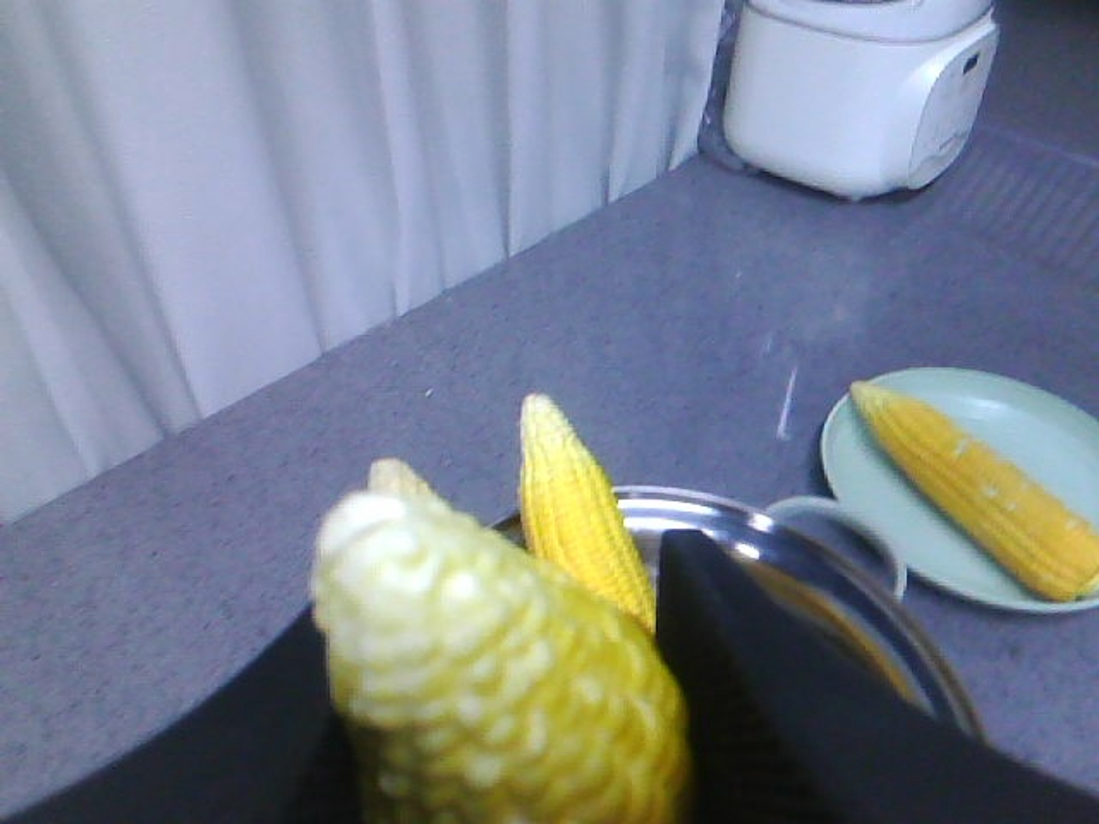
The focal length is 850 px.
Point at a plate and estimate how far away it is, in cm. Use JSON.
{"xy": [1043, 433], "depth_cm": 57.7}
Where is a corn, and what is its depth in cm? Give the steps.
Location: (1024, 527)
Opposite edges: (947, 514), (999, 457)
Size in pixels = sqrt((999 - 947)^2 + (514 - 457)^2) = 77 px
Real size ≈ 4.6 cm
Depth = focal length * real size / size in pixels = 850 * 4.6 / 77 = 50.8 cm
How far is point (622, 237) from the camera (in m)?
0.787
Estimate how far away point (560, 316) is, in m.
0.707
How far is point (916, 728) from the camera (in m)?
0.071
